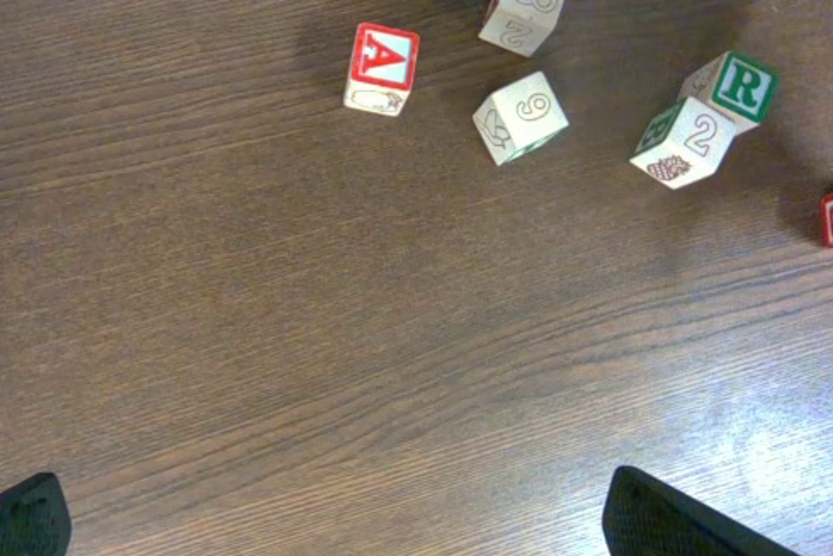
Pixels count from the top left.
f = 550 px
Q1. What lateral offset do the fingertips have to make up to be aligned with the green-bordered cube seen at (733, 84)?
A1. Right 0.20 metres.

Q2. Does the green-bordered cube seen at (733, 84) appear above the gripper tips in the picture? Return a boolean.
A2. True.

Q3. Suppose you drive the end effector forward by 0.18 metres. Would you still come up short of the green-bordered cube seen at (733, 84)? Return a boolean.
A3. True

